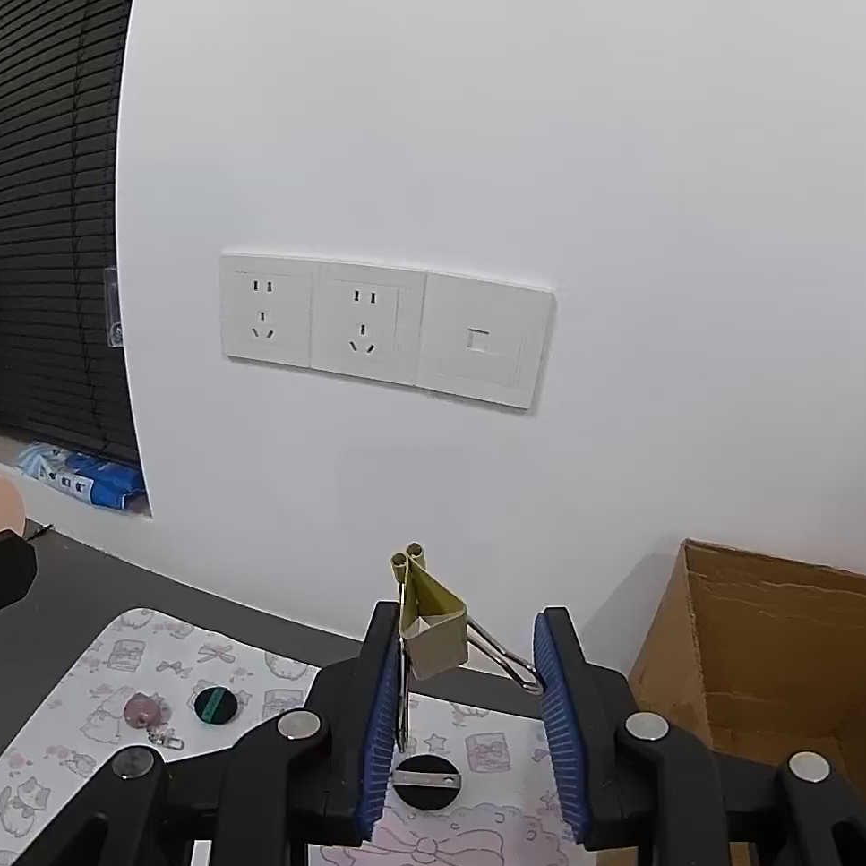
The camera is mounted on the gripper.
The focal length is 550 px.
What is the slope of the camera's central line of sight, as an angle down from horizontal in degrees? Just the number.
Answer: 26
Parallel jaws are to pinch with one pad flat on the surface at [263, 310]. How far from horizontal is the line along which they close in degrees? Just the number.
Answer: 1
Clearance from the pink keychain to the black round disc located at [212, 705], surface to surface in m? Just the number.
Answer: 0.03
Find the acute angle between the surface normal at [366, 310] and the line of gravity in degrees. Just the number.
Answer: 90
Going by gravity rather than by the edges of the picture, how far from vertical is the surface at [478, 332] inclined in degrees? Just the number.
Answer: 1
